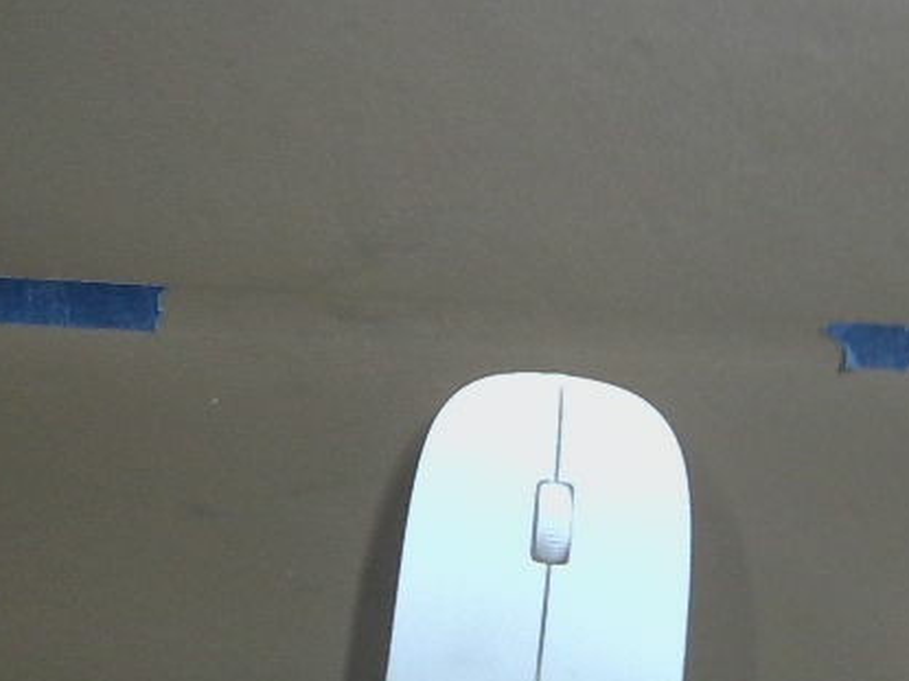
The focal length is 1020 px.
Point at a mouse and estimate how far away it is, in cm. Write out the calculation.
Pixel: (542, 601)
Edges: (401, 551), (688, 551)
Span in the image = 688 − 401 = 287 px
Actual span ≈ 5.5 cm
Distance = focal length × actual span ÷ span in the image = 1020 × 5.5 ÷ 287 = 19.5 cm
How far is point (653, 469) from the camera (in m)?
0.20
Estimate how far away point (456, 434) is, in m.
0.20
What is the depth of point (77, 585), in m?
0.21
